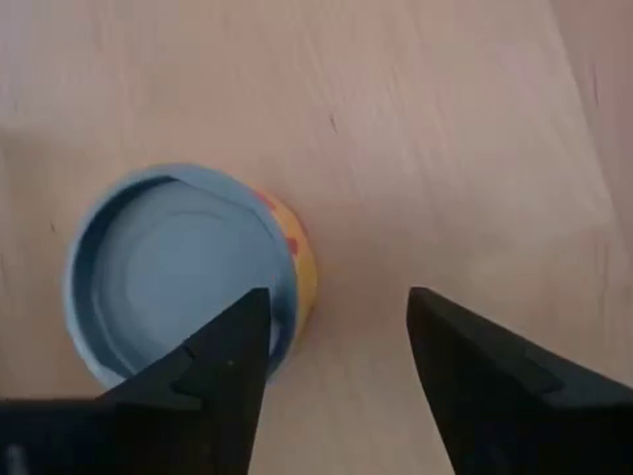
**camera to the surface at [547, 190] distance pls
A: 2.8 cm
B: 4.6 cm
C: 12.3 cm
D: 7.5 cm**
C: 12.3 cm

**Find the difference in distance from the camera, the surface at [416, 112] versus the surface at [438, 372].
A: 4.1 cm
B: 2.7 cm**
A: 4.1 cm

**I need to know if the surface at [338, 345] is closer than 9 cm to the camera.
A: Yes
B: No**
B: No

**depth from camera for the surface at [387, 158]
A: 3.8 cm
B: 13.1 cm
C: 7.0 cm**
B: 13.1 cm

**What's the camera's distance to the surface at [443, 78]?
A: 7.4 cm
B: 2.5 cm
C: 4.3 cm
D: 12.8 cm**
D: 12.8 cm

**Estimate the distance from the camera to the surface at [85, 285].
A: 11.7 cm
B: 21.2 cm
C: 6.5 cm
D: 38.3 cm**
A: 11.7 cm

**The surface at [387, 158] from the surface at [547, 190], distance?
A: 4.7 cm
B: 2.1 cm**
A: 4.7 cm

